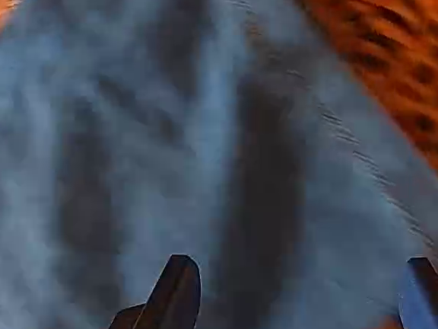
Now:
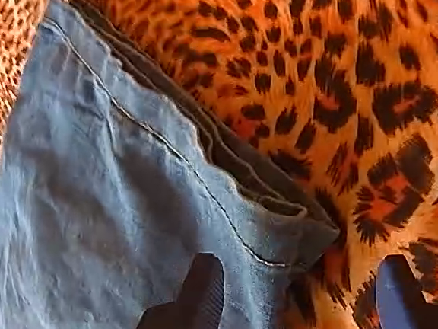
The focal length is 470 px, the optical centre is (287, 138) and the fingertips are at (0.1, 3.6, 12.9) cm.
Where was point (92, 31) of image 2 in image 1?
out of view
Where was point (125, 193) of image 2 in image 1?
[228, 127]
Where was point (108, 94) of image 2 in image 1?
[244, 8]
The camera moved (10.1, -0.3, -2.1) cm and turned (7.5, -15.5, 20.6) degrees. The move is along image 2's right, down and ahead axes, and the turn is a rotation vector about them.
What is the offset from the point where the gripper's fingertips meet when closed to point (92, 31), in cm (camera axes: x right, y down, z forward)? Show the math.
Match in image 1: out of view, so can't triangulate
Depth ≈ 23.0 cm
Right of the camera ≈ -10.4 cm
Down from the camera ≈ -5.7 cm
From the fingertips = (right, down, depth) - fingertips = (-10.4, -5.7, 23.0) - (0.1, 3.6, 12.9) = (-10.5, -9.3, 10.1) cm
Between the fingers? no
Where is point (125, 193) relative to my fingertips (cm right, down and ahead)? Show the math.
Match in image 1: (228, 127)
Lens distortion: small
Corrected for the turn = (228, 127) rotated by (-7.5, 15.5, -20.6) degrees = (364, 187)
Disparity in x = 364 - 125 = 239 px
Pixels from centre = 364 - 287 = 77 px
Depth = (focal length · move right - pixels from centre · move ahead) / disparity = (470 · 10.1 - 77 · (-2.1)) / 239 = (4747 - (-161.7)) / 239 = 4908.7 / 239 = 20.5 cm
Right of the camera ≈ -7.5 cm
Down from the camera ≈ 2.5 cm
From the fingertips = (right, down, depth) - fingertips = (-7.5, 2.5, 20.5) - (0.1, 3.6, 12.9) = (-7.6, -1.1, 7.6) cm
Between the fingers? no
